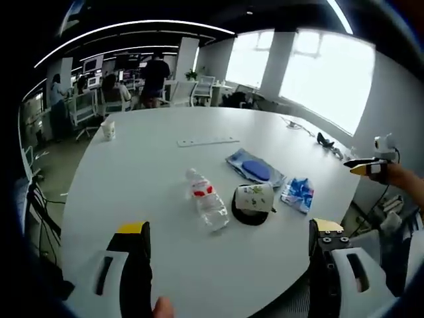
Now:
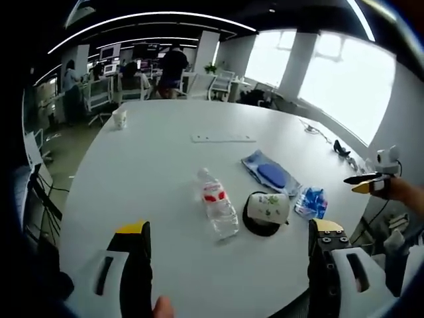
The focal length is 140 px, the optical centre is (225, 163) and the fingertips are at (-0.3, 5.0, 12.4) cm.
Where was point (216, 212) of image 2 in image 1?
[206, 206]
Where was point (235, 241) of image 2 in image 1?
[226, 232]
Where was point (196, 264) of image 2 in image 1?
[192, 256]
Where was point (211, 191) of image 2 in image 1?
[199, 187]
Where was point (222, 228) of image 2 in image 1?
[213, 221]
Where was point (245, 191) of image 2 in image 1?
[232, 186]
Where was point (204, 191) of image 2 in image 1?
[193, 187]
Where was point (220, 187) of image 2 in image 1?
[208, 182]
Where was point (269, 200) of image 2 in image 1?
[253, 190]
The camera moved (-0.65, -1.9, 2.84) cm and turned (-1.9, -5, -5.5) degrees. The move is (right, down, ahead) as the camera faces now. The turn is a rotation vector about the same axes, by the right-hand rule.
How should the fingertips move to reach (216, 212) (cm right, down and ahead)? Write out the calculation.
Match in image 1: (206, 206)
Lens distortion: small
Corrected for the turn = (206, 206) rotated by (1.9, 5, 5.5) degrees = (215, 199)
Shift in y = 199 - 212 = -13 px
Pixels from centre = 199 - 163 = 36 px
Depth = (focal length * move down - pixels from centre * move ahead) / shift = (140 * (-1.9) - 36 * 2.84) / (-13) = (-266 - 102.24) / (-13) = -368.24 / (-13) = 28.3 cm
Right of the camera ≈ -1.8 cm
Down from the camera ≈ 10.3 cm
Offset = (right, down, depth) - fingertips = (-1.8, 10.3, 28.3) - (-0.3, 5.0, 12.4) = (-1.5, 5.3, 15.9) cm
Between the fingers? no
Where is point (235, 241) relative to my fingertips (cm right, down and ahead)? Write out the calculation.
Match in image 1: (226, 232)
Lens distortion: too large to triangulate
Depth by eye ≈ 26.5 cm
Right of the camera ≈ 2.2 cm
Down from the camera ≈ 16.6 cm
Offset = (right, down, depth) - fingertips = (2.2, 16.6, 26.5) - (-0.3, 5.0, 12.4) = (2.5, 11.6, 14.1) cm
Between the fingers? no
